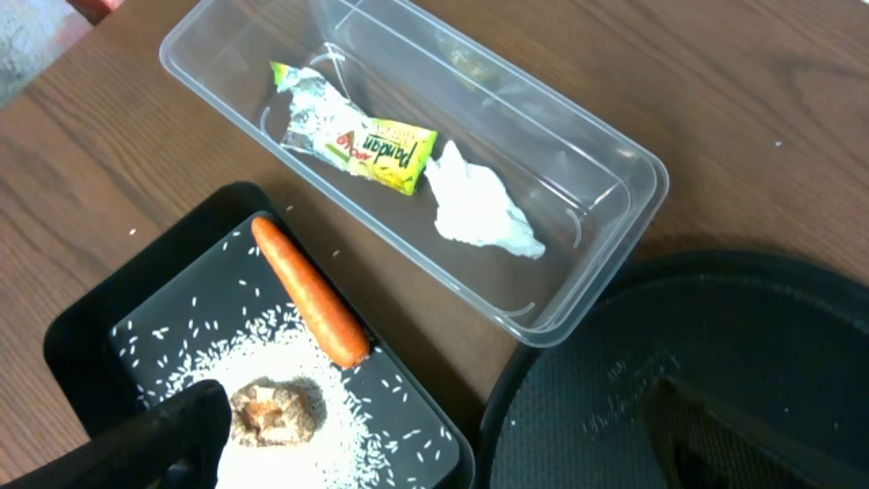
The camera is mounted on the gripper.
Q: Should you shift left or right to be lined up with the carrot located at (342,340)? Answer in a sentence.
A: To bring the tool in line with the carrot located at (342,340), nudge it left.
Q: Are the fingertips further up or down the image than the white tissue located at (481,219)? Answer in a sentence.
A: The fingertips are further down in the image.
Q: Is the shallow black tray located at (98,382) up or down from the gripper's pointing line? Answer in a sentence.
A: To aim directly at the shallow black tray located at (98,382), the end effector must shift, in its own frame, down.
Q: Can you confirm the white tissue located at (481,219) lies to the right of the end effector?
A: Yep
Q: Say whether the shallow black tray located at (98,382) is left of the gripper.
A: Yep
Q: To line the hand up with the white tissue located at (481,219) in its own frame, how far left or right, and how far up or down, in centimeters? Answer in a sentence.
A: The alignment correction needed for the white tissue located at (481,219) in the end effector's frame is 3.2 cm to the right and 5.0 cm down.
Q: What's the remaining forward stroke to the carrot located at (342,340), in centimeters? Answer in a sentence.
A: In the gripper's forward direction, the gap from the tips to the carrot located at (342,340) measures 17.6 cm.
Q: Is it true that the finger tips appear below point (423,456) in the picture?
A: Nope.
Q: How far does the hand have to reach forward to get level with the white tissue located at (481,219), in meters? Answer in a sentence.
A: Ignoring sideways offset, the white tissue located at (481,219) is ahead of the fingertips along the gripper's axis by 0.220 m.
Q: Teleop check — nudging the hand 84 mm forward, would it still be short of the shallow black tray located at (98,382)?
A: Yep
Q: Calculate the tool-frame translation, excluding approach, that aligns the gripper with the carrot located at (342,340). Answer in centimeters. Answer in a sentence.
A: The sideways and vertical offset from the gripper's axis to the carrot located at (342,340) is 6.6 cm to the left and 12.3 cm down.
